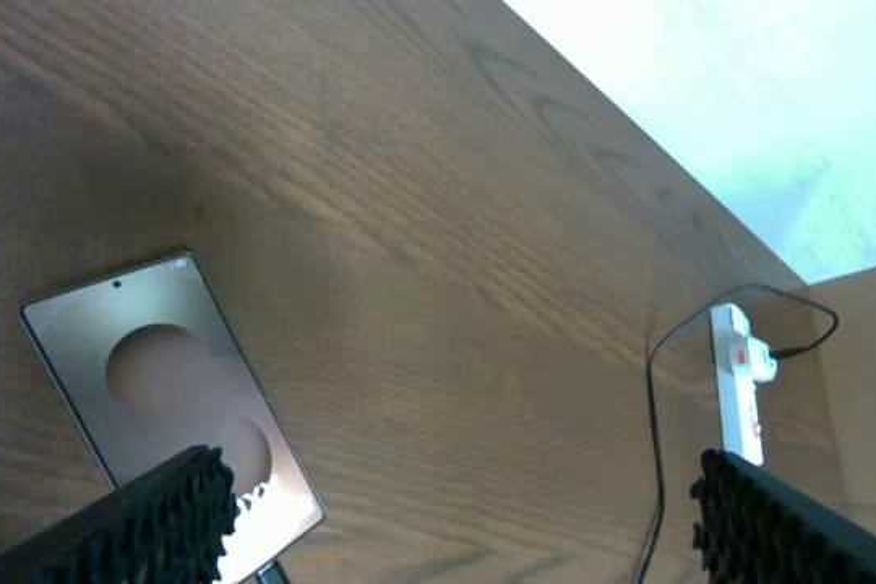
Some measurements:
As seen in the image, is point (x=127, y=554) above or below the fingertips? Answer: In the image, point (x=127, y=554) is below the fingertips.
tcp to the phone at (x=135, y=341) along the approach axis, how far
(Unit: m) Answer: About 0.144 meters, forward only.
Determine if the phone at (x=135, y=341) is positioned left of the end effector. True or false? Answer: true
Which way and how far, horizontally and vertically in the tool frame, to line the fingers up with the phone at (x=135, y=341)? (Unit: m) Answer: You'd move 0.164 meters to the left and 0.059 meters down.
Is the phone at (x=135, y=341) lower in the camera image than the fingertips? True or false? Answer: False.
